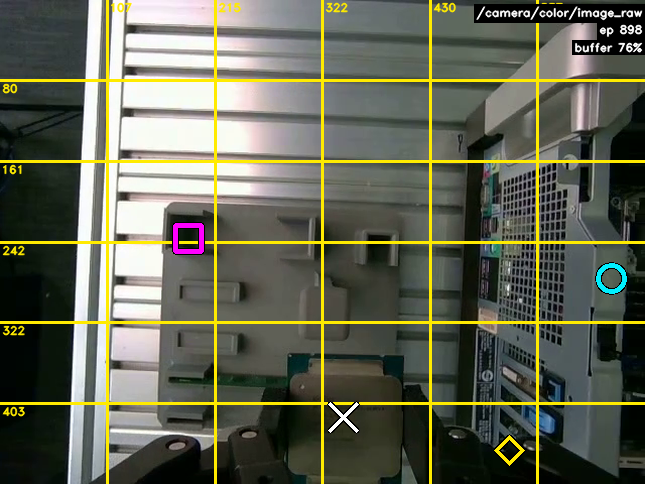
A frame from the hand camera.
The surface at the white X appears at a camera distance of 14.9 centimetres.
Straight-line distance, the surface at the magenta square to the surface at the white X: 26.6 centimetres.
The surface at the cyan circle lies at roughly 20.4 centimetres from the camera.
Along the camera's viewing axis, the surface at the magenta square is 36.9 centimetres out.
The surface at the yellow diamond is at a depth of 10.7 centimetres.
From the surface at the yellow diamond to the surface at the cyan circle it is 14.3 centimetres.
